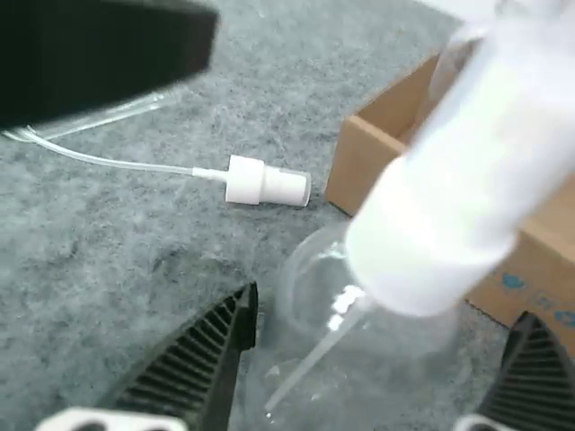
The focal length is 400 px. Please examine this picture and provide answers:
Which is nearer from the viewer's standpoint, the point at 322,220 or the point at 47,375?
the point at 47,375

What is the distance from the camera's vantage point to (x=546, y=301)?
0.510ft

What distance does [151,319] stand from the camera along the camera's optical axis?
6.48 inches

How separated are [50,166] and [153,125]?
0.06 meters

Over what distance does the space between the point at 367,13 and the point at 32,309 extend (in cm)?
35.3

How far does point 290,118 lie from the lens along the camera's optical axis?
0.26 meters

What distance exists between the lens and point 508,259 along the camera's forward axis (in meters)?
0.16

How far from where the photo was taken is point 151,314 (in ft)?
0.54

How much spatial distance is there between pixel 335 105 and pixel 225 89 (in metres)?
0.08

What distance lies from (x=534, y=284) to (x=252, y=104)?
19.4cm

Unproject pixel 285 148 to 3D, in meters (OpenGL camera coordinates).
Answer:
(-0.007, 0.041, -0.245)

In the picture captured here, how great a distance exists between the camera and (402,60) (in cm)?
32.9

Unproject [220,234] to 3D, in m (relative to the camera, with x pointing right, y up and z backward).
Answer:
(-0.037, -0.009, -0.196)

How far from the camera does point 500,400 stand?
0.08 m

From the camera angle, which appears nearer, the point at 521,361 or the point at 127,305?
the point at 521,361

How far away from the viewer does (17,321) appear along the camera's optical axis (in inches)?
6.24

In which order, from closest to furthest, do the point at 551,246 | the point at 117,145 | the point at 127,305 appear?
the point at 551,246 < the point at 127,305 < the point at 117,145

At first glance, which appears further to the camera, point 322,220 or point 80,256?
point 322,220

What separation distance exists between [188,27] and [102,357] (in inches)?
5.24

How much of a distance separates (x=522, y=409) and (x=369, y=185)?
12.0 centimetres

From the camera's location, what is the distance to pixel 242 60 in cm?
30.2

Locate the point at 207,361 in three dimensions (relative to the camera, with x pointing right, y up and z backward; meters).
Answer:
(-0.020, -0.033, -0.091)

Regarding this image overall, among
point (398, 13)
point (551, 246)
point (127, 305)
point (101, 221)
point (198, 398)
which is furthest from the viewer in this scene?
point (398, 13)
